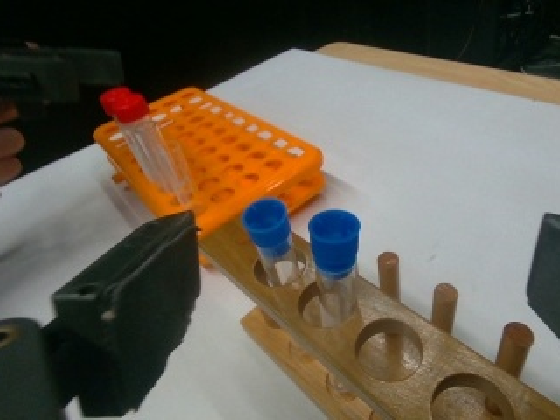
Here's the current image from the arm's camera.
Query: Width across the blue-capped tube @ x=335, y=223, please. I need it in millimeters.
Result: 13
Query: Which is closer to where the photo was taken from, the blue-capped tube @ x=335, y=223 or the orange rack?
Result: blue-capped tube
